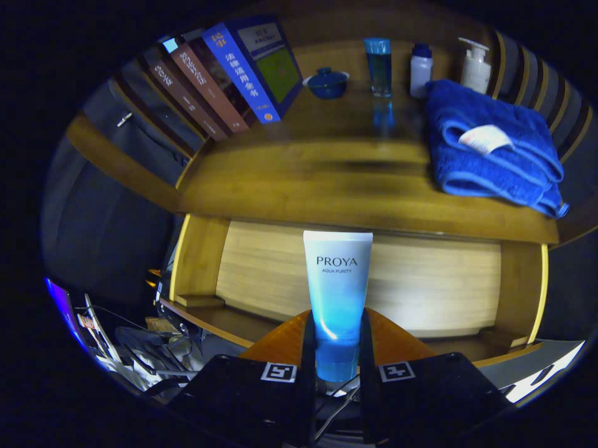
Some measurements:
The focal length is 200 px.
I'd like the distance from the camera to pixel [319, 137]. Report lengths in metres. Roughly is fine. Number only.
0.25
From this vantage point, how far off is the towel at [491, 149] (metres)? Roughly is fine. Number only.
0.10
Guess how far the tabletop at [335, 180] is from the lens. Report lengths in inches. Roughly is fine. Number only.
8
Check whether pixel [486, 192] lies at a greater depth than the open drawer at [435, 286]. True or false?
false
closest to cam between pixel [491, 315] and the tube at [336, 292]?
tube at [336, 292]
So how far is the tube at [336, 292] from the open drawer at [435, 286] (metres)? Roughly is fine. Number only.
0.22
